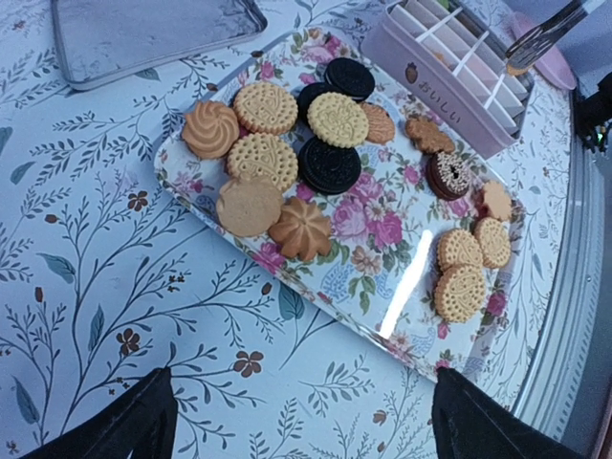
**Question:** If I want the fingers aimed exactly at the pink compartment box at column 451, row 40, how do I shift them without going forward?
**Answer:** Right 16.1 centimeters and up 14.4 centimeters.

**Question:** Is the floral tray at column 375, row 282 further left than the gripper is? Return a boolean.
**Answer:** False

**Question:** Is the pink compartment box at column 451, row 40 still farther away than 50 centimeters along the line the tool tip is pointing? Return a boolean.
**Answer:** False

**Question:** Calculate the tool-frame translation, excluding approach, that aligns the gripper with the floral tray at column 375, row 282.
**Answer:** Right 5.1 centimeters and down 4.8 centimeters.

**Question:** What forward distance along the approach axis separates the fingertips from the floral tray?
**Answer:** About 12.6 centimeters.

